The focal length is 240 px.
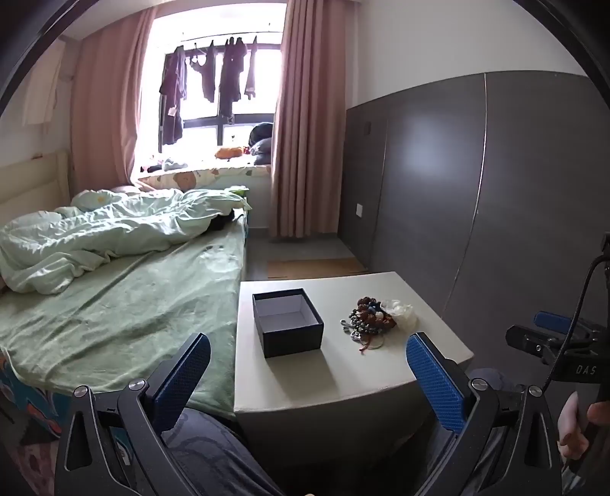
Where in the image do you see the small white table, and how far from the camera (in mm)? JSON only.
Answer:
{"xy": [305, 374], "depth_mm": 346}

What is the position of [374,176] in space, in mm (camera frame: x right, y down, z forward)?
(442, -575, 1395)

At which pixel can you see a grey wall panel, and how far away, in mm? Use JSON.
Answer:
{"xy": [495, 190], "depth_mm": 564}

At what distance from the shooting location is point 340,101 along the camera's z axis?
5.195 ft

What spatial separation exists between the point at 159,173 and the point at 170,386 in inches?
88.12

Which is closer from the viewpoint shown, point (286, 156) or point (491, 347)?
point (491, 347)

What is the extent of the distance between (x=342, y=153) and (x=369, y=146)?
443 millimetres

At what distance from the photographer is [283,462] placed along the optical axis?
0.374 meters

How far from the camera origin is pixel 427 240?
3.172ft

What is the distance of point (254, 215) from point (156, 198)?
0.945 metres

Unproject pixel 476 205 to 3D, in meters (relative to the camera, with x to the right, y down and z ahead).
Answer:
(0.612, -0.217, 0.664)

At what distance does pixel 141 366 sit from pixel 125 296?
263 millimetres

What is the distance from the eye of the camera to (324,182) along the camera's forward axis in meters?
1.849

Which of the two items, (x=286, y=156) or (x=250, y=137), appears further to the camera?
(x=250, y=137)

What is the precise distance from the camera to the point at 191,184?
172.2 cm

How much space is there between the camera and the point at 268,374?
34.0 centimetres

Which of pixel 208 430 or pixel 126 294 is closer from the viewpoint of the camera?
pixel 208 430

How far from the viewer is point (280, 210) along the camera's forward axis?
6.184 feet

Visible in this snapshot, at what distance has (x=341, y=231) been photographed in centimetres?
207.2
